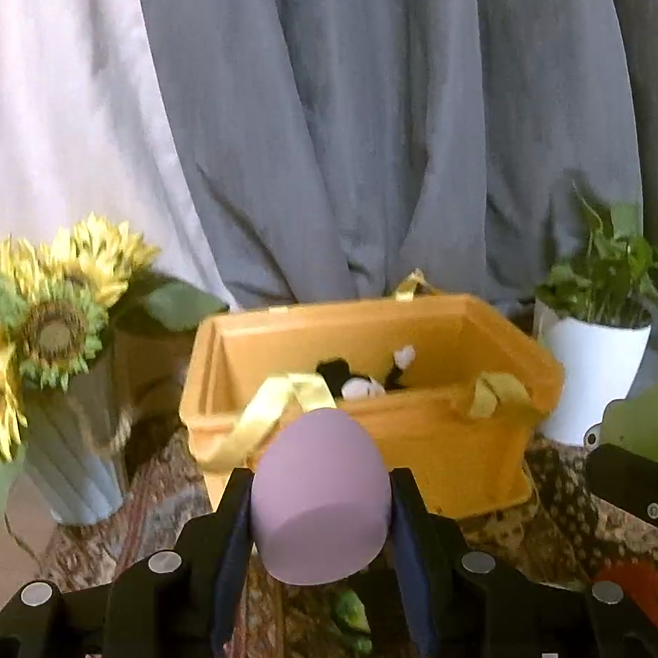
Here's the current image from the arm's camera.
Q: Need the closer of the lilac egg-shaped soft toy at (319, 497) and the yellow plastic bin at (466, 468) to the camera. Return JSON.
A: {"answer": "lilac egg-shaped soft toy"}
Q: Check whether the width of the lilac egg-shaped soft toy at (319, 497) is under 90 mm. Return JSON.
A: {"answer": true}
